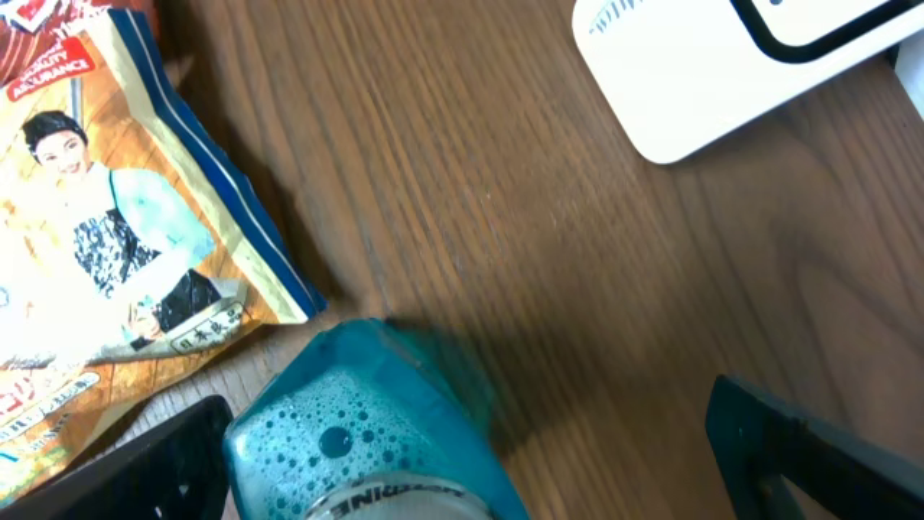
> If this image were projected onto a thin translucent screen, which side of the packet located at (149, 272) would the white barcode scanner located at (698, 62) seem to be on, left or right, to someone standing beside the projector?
right
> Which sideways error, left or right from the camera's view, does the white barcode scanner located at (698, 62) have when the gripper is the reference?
right
